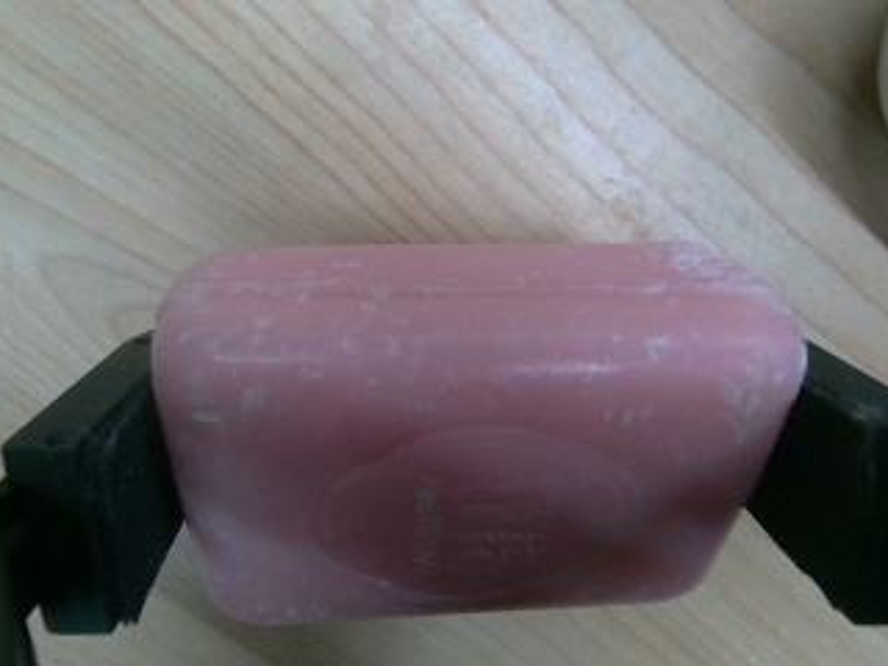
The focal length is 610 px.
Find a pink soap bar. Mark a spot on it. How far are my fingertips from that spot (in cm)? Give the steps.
Where the fingertips would meet: pixel (471, 367), depth ≈ 11.2 cm
Pink soap bar: pixel (470, 420), depth ≈ 6.3 cm
Ahead = object depth - fingertip depth = 6.3 - 11.2 = -4.9 cm
Right of the fingertips ≈ -0.4 cm
Down from the fingertips ≈ 0.3 cm
Straight-line distance = √(ahead² + right² + down²) = √((-4.9)² + (-0.4)² + 0.3²) = 4.9 cm
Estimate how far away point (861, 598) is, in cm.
6.5
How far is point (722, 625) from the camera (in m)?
0.13
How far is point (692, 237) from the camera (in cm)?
11.2
